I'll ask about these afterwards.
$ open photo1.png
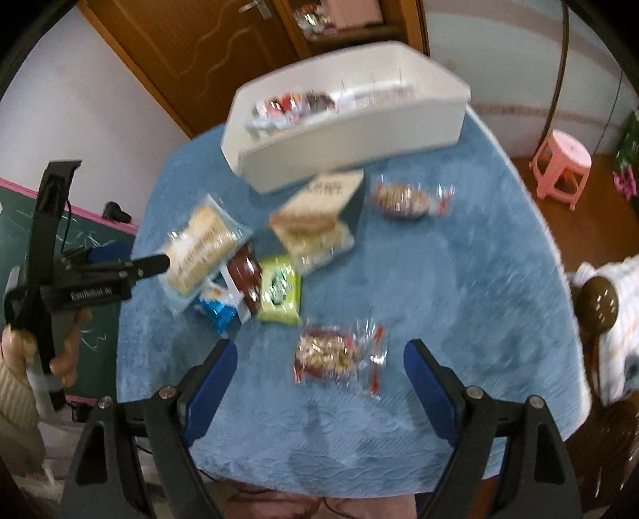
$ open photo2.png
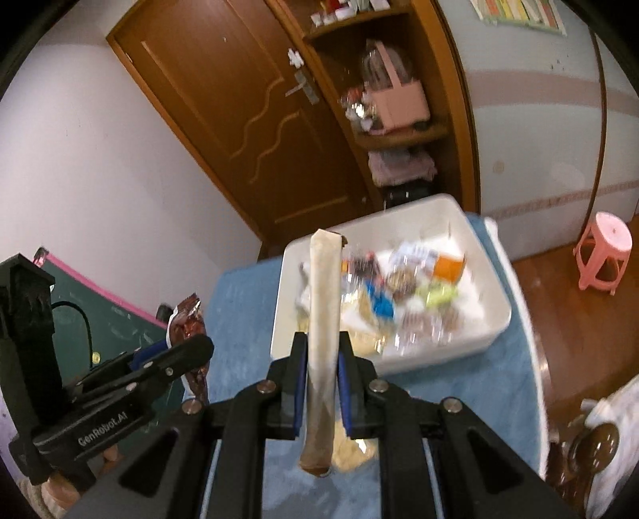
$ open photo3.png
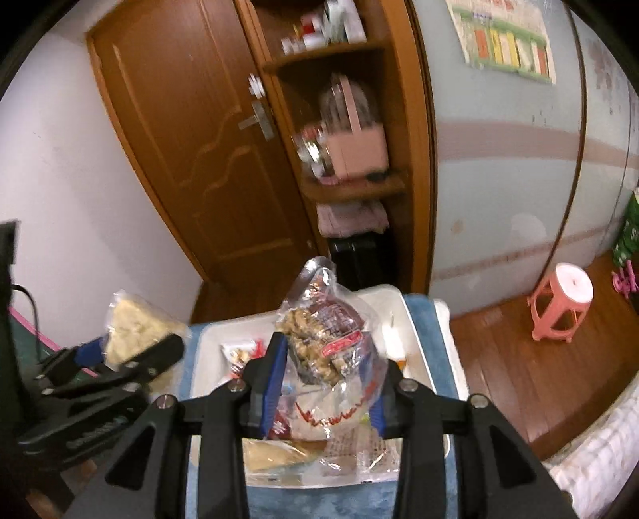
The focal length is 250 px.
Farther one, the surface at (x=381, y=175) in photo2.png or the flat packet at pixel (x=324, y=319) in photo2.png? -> surface at (x=381, y=175) in photo2.png
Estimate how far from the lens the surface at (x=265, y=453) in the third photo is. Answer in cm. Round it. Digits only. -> 23
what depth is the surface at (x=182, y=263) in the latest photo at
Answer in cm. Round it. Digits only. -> 137
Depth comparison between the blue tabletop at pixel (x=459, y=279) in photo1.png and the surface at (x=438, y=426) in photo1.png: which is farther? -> blue tabletop at pixel (x=459, y=279) in photo1.png
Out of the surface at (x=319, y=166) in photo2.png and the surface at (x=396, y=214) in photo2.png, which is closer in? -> surface at (x=396, y=214) in photo2.png
